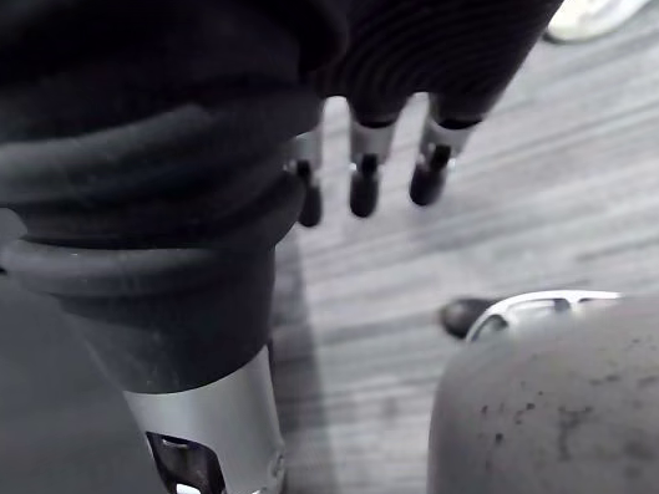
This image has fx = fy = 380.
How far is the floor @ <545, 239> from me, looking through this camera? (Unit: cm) 51
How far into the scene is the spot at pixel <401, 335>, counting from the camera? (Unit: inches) 22
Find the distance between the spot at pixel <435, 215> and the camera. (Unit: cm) 56
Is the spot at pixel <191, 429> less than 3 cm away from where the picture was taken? No
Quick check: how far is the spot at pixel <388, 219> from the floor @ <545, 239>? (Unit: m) 0.22
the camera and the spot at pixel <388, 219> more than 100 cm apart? No
